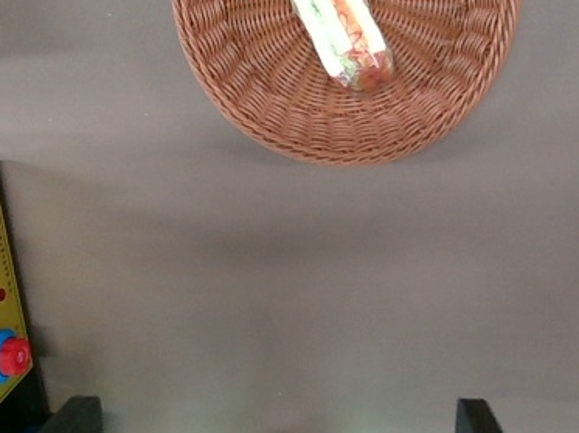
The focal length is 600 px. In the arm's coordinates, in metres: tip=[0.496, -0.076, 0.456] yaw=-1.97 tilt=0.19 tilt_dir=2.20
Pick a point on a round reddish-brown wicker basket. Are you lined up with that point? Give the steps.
Round reddish-brown wicker basket: pixel (232, 67)
Where the gripper would land: (358, 120)
Gap right in the image ~ -0.118 m
Gap up in the image ~ 0.051 m
Image right, in the arm's axes = (cos(yaw), sin(yaw)) = (cos(-1.97), sin(-1.97)) = (-0.389, -0.921)
Image up, in the arm's axes = (-sin(yaw), cos(yaw)) = (0.921, -0.389)
Move = gap right * image right + gap up * image up = -0.118 * (-0.389, -0.921) + 0.051 * (0.921, -0.389) = (0.093, 0.089) m
Goal = tip + move = (0.496, -0.076) + (0.093, 0.089) = (0.589, 0.013) m
Distance to move = sqrt(0.093**2 + 0.089**2) = 0.129 m
Lined up (within 0.02 m)? 0.129 >= 0.02, so no
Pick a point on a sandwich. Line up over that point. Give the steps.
Sandwich: pixel (332, 5)
Where the gripper would land: (358, 120)
Gap right in the image ~ -0.017 m
Gap up in the image ~ 0.105 m
Image right, in the arm's axes = (cos(yaw), sin(yaw)) = (cos(-1.97), sin(-1.97)) = (-0.389, -0.921)
Image up, in the arm's axes = (-sin(yaw), cos(yaw)) = (0.921, -0.389)
Move = gap right * image right + gap up * image up = -0.017 * (-0.389, -0.921) + 0.105 * (0.921, -0.389) = (0.103, -0.025) m
Goal = tip + move = (0.496, -0.076) + (0.103, -0.025) = (0.599, -0.101) m
Distance to move = sqrt(0.103**2 + (-0.025)**2) = 0.106 m
Lined up before moving (within 0.02 m)? 0.106 >= 0.02, so no
